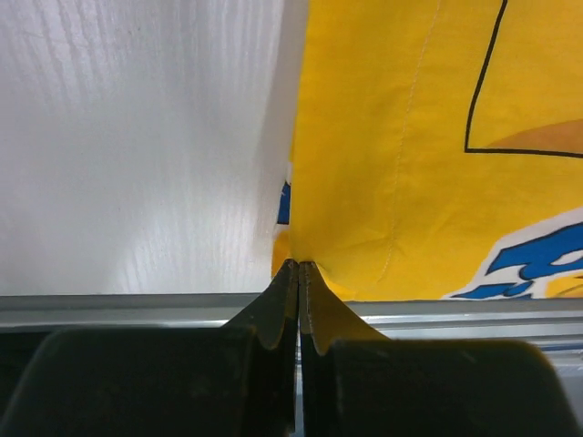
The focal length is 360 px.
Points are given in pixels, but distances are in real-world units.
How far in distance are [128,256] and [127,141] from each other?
70 mm

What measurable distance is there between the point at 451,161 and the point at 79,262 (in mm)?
189

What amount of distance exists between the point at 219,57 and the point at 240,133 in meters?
0.030

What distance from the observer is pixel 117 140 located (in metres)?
0.137

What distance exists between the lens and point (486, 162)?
15.8 cm

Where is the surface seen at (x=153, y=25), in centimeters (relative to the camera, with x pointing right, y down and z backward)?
(-4.5, -6.1, -11.1)

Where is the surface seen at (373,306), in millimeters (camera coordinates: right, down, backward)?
(53, 60, -244)

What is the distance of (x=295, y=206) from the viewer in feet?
0.531

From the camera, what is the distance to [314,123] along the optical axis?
13.8 cm

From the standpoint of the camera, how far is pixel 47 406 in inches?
1.19

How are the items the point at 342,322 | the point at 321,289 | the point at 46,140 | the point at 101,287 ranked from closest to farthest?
the point at 342,322 < the point at 321,289 < the point at 46,140 < the point at 101,287

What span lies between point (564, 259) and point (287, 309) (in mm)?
209

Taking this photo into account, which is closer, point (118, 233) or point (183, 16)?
point (183, 16)

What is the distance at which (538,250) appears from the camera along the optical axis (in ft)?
0.675

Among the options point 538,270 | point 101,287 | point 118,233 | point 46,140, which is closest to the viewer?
point 46,140

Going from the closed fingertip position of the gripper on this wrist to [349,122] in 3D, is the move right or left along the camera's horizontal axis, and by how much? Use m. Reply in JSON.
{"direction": "right", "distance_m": 0.020}

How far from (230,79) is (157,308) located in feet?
0.503

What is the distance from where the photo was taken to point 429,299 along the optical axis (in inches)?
9.52

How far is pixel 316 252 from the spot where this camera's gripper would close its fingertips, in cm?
3.0

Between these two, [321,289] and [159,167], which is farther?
[159,167]

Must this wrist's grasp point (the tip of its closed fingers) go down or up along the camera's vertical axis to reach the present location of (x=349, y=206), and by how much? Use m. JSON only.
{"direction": "up", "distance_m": 0.025}

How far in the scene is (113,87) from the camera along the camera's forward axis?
0.123 metres

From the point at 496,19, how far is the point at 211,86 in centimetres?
9.9

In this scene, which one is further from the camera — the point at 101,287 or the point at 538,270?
the point at 538,270

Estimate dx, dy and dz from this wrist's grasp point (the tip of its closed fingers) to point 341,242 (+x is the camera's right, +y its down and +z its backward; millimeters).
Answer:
(21, -8, -27)

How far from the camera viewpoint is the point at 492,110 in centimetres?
14.0

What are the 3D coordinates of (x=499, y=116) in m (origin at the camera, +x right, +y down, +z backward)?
(0.082, -0.042, -0.142)
